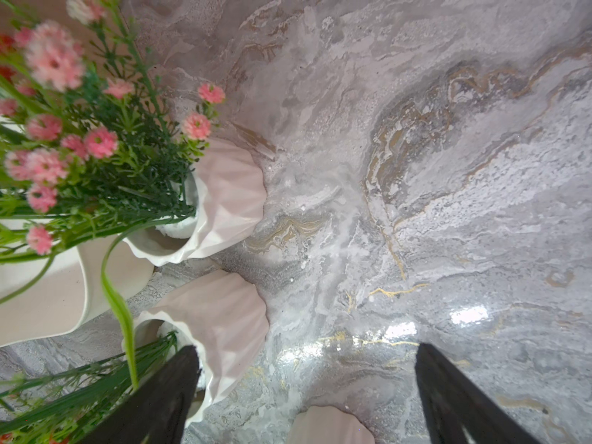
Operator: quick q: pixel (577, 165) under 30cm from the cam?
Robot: yep
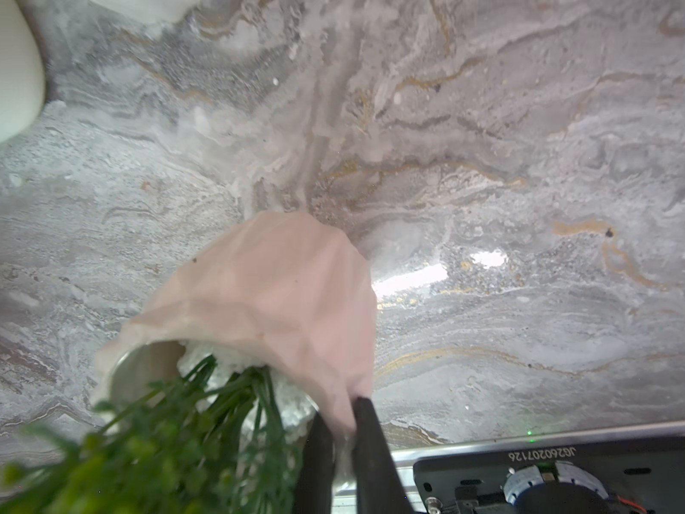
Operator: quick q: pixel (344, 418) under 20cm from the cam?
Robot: yep
